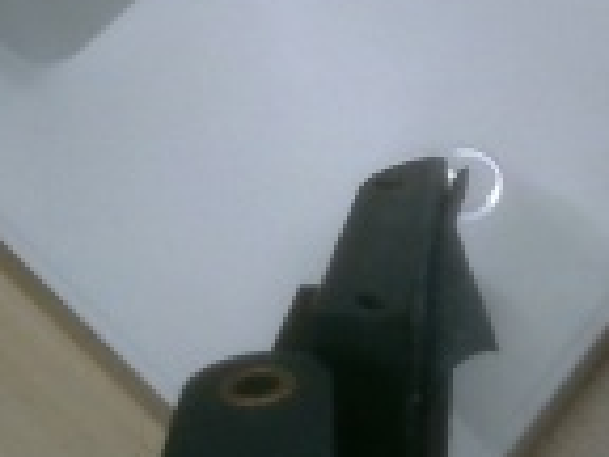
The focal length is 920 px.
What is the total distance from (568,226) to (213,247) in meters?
0.047

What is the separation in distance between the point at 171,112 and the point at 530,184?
5.2 cm

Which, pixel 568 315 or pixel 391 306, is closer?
pixel 391 306

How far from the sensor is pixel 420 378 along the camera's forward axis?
73 millimetres

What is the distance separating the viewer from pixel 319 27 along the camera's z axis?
135 millimetres

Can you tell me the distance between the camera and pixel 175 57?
0.457 ft

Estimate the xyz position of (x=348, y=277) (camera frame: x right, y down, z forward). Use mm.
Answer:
(4, 4, 77)

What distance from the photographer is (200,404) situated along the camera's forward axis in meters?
0.068

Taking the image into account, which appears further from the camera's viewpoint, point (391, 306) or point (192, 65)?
point (192, 65)

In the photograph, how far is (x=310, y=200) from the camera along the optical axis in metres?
0.125

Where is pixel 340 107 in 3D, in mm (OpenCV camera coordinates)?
(5, -17, 129)

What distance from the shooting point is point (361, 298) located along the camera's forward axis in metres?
0.074

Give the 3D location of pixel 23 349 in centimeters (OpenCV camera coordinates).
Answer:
(-3.9, 1.7, 14.4)

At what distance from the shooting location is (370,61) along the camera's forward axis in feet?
0.428

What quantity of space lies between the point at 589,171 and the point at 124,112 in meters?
0.066

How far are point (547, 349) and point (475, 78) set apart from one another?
39 mm

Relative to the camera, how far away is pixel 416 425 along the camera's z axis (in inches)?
2.83

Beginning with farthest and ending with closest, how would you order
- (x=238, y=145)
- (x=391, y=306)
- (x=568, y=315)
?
1. (x=238, y=145)
2. (x=568, y=315)
3. (x=391, y=306)

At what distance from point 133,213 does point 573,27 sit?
0.066 meters

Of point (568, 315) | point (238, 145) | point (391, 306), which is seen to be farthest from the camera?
point (238, 145)

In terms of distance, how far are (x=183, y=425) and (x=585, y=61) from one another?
8.1 cm

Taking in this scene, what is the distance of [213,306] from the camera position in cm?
12.3
